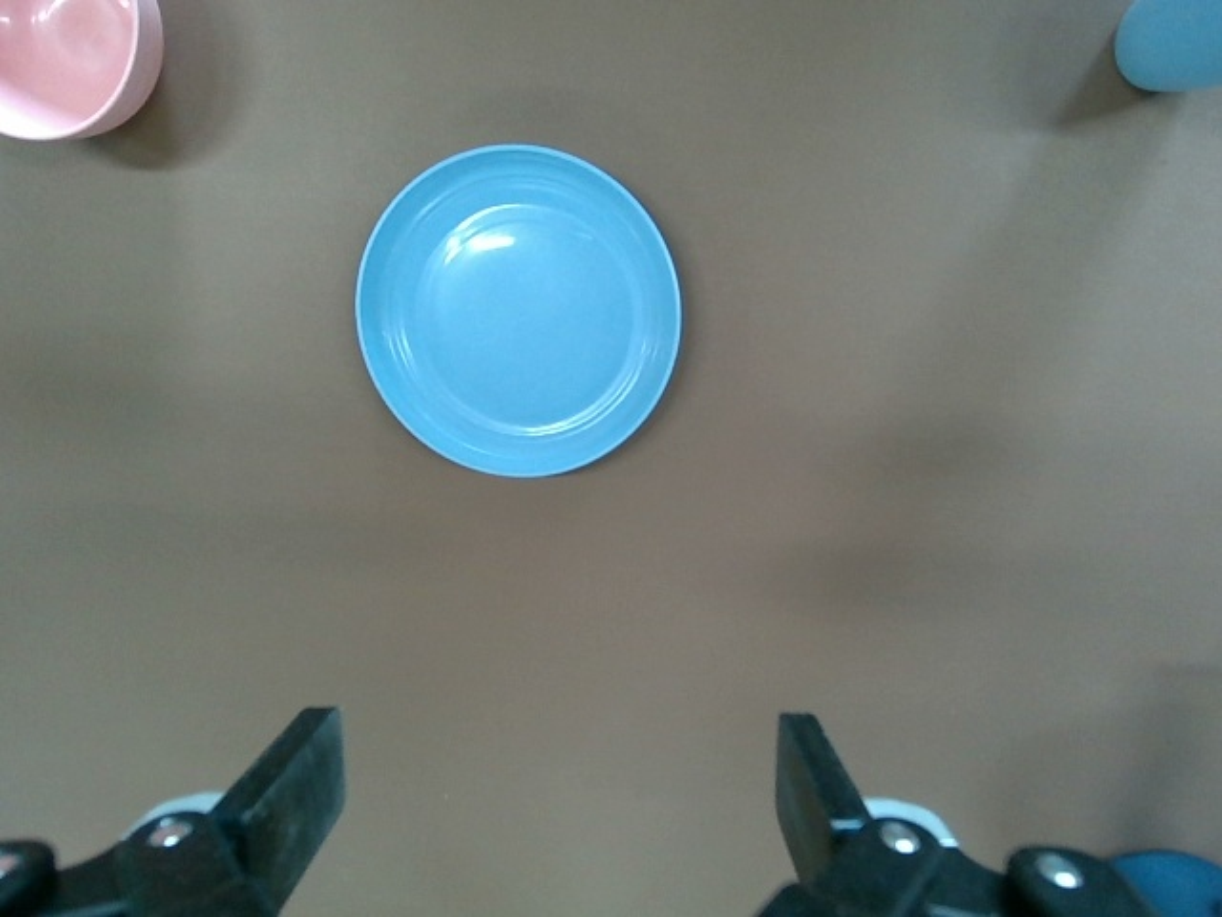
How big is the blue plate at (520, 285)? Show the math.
Actual size ≈ 20.1 cm
Edge pixels: (508, 145), (529, 477)
Size in the image = √((529 - 508)² + (477 - 145)²) = 333 px
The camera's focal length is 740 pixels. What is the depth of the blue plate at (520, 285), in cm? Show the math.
Depth = focal length · actual size / size in the image = 740 · 20.1 / 333 = 44.7 cm
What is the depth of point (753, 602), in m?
0.507
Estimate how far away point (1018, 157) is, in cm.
43.2
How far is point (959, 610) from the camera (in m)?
0.499
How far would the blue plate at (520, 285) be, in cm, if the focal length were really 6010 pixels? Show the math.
Depth = focal length · actual size / size in the image = 6010 · 20.1 / 333 = 362.8 cm
